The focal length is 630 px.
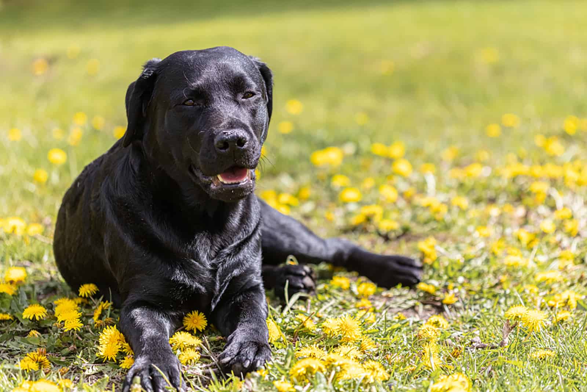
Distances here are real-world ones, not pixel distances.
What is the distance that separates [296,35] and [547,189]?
682cm

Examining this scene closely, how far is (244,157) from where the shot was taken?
2.66 meters

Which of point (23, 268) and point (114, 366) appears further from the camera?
point (23, 268)

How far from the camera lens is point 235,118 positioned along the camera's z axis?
2.72 meters

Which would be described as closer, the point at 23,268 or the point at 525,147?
the point at 23,268

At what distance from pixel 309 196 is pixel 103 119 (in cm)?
293

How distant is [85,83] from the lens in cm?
847

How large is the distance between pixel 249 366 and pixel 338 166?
3.59 meters

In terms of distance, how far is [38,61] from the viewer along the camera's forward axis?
9.26 meters

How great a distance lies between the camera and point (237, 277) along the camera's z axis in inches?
118

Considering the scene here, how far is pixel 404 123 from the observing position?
23.7 ft

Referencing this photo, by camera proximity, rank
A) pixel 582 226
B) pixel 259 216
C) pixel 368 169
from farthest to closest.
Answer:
pixel 368 169
pixel 582 226
pixel 259 216

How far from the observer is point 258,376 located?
2.33 meters

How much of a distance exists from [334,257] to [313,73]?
550cm

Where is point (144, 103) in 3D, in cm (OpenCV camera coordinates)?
(-70, -44, 297)

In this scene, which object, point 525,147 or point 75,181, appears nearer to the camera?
point 75,181

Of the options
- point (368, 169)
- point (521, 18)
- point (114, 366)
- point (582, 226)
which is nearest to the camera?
point (114, 366)

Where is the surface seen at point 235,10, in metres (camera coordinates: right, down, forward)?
(-1.36, -4.35, 14.83)

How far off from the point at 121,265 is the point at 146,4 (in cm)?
1384

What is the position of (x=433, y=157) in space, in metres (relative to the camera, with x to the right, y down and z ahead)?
(1.36, -0.38, 6.12)

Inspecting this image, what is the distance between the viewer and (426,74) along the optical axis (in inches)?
340

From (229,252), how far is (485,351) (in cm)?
122

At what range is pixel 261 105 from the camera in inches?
118
